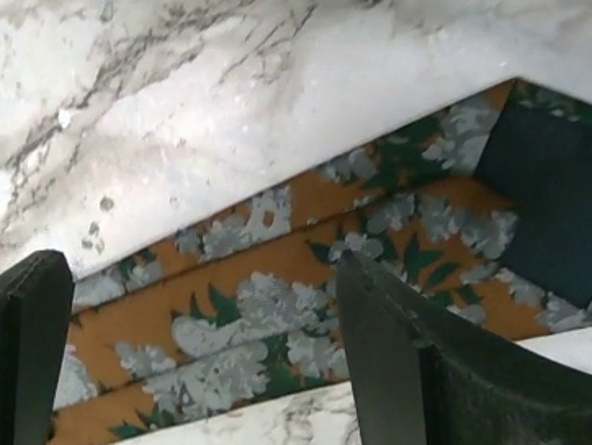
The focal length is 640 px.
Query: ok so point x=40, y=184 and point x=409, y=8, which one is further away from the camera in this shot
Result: point x=40, y=184
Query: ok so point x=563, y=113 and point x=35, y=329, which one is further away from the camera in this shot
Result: point x=563, y=113
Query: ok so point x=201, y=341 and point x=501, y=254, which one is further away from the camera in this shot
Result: point x=201, y=341
